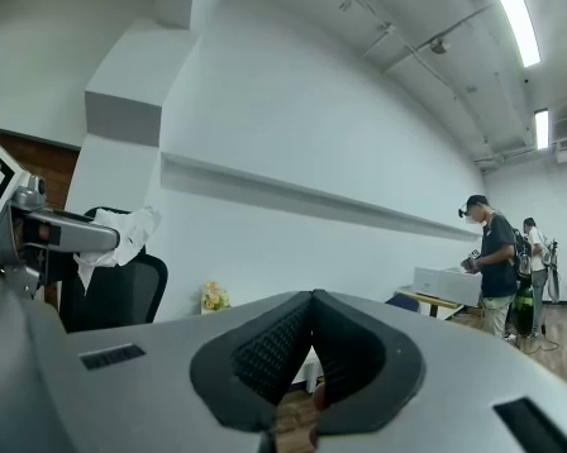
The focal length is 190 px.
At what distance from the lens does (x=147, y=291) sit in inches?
24.52

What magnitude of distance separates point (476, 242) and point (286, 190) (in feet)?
13.509

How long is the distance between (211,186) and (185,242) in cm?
34.1

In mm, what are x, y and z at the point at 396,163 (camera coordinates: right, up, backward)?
(1014, 549, -1465)

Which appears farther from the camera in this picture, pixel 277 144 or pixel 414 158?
pixel 414 158

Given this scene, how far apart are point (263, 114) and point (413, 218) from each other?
1666 millimetres

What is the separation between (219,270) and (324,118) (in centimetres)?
119.7

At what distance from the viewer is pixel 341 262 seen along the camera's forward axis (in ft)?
4.602

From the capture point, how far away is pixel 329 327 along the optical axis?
9.3 centimetres

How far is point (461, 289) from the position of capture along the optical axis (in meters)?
1.072

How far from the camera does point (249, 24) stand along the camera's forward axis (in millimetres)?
959

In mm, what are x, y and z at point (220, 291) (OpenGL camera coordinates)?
(-323, -336, -972)

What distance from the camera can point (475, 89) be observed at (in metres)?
1.282

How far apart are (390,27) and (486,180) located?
12.953 feet

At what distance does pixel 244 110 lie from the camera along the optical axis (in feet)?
3.201

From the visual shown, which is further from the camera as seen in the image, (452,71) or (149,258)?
(452,71)

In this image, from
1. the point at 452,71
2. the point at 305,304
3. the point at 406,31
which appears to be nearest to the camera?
the point at 305,304

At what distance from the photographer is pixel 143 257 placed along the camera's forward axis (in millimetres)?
642

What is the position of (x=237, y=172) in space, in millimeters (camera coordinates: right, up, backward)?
(-258, 289, -1017)

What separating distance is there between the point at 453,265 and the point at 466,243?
2.345ft

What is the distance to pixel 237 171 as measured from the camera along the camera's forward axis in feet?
3.292

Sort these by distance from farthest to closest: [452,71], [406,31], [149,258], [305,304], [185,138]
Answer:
1. [452,71]
2. [406,31]
3. [185,138]
4. [149,258]
5. [305,304]
